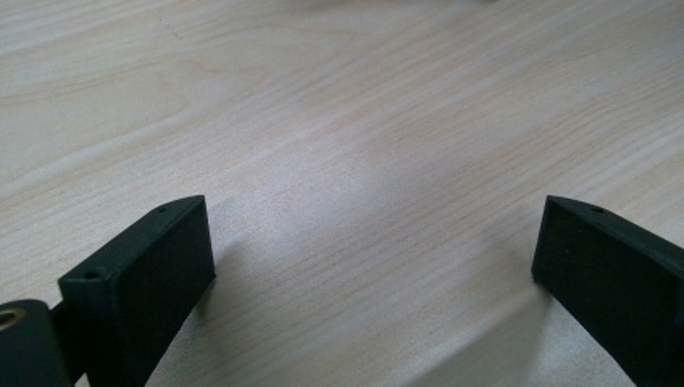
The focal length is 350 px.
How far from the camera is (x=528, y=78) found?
178 millimetres

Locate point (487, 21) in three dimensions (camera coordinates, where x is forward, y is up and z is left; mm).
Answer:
(196, 97, -82)

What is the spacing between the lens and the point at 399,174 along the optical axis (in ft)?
0.497

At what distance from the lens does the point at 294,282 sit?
0.428ft

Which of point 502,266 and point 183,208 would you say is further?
point 502,266

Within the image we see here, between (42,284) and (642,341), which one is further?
(42,284)

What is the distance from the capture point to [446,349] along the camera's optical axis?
122mm

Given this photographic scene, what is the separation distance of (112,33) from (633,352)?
0.804 feet

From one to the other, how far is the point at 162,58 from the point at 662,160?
0.803 ft

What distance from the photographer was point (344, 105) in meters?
0.166

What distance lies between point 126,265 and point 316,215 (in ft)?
0.272

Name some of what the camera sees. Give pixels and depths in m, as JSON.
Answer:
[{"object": "wooden table", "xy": [339, 121], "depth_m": 0.162}]

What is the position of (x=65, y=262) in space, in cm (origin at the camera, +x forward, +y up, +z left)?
(13.1, -2.6, 10.4)

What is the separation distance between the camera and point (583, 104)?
0.172 meters

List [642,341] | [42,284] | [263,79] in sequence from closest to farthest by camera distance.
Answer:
[642,341]
[42,284]
[263,79]

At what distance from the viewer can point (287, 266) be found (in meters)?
0.133

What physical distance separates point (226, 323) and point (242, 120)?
3.49 inches

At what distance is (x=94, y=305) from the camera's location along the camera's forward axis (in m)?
0.062
